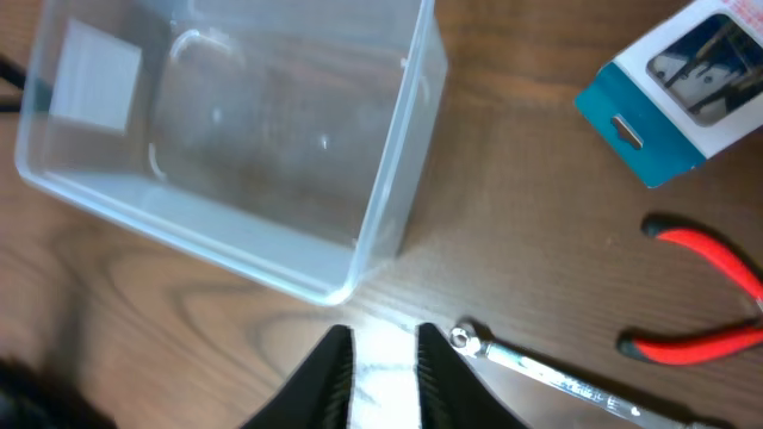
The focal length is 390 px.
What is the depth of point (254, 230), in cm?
33.2
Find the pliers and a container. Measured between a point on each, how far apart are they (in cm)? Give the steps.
Pliers: pixel (700, 349), depth: about 21.6 cm
Container: pixel (227, 125), depth: about 35.6 cm
Difference in the image plane: about 35.8 cm
Depth difference = 35.6 - 21.6 = 14.0 cm
Total distance = sqrt(difference in the image plane^2 + depth difference^2) = sqrt(35.8^2 + 14.0^2) = 38.4 cm
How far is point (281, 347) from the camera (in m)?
0.33
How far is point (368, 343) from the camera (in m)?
0.30
